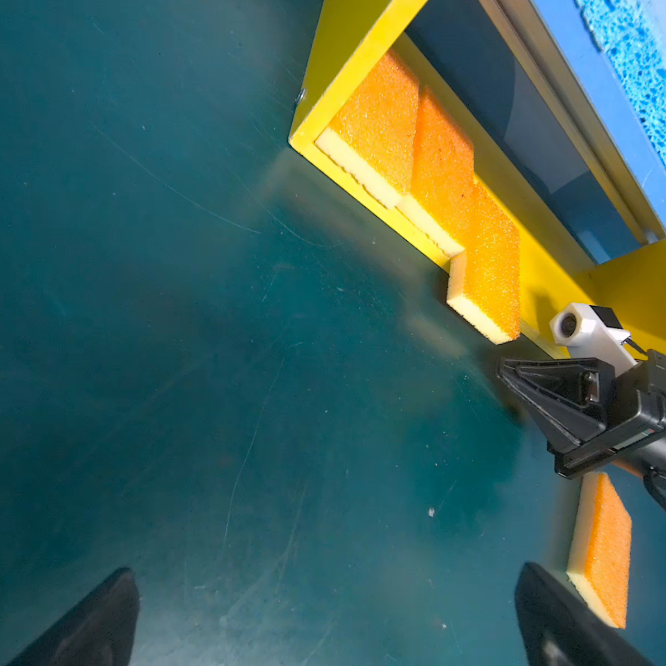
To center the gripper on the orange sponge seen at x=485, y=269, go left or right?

That's right.

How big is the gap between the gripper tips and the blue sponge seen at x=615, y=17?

23.6 cm.

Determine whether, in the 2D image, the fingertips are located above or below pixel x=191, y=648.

In the 2D image, the fingertips are above pixel x=191, y=648.

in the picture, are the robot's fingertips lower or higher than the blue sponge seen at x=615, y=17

In the picture, the robot's fingertips appear lower than the blue sponge seen at x=615, y=17.

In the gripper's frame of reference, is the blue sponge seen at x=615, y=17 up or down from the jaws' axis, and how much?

Move the gripper 13.8 cm up.

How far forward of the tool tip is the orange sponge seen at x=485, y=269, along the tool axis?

Approx. 23.9 cm.

